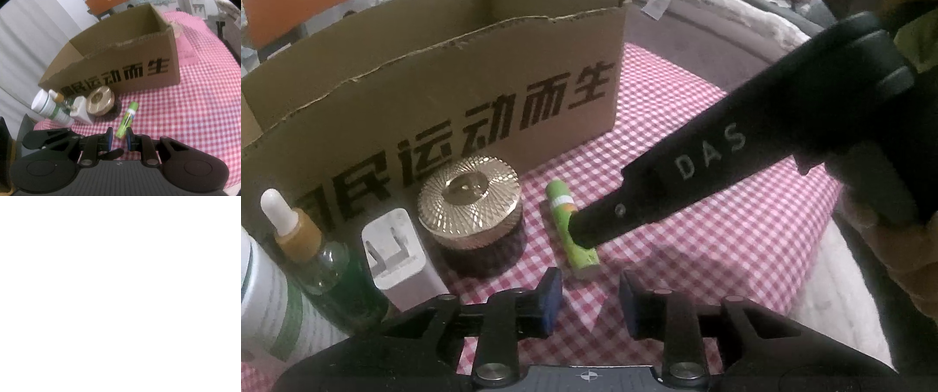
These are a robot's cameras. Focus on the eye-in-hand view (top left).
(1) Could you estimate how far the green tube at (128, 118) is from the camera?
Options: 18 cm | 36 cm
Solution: 18 cm
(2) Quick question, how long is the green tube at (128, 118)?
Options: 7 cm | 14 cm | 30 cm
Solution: 7 cm
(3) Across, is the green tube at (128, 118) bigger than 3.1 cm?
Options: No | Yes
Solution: No
